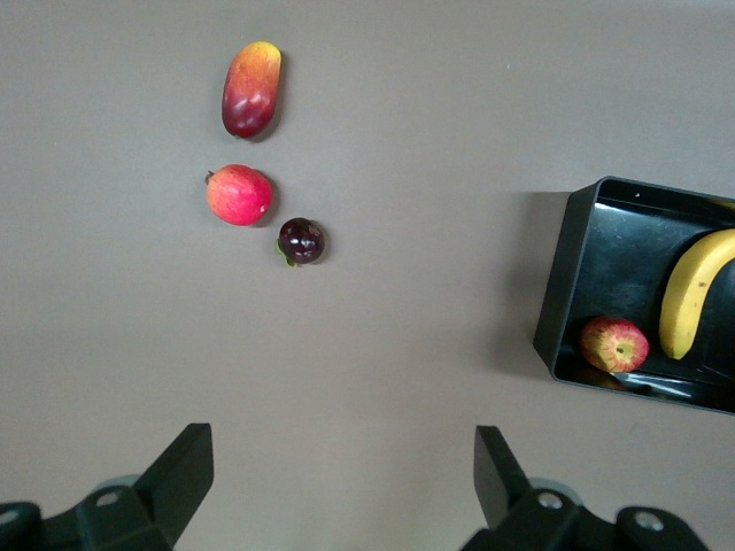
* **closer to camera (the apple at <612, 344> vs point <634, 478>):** apple at <612, 344>
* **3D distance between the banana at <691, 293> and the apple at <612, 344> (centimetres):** 13
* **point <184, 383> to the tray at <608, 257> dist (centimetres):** 63
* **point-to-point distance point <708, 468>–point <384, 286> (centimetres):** 53
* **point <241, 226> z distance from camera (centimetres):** 62
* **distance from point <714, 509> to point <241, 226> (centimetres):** 79
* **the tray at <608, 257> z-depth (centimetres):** 60
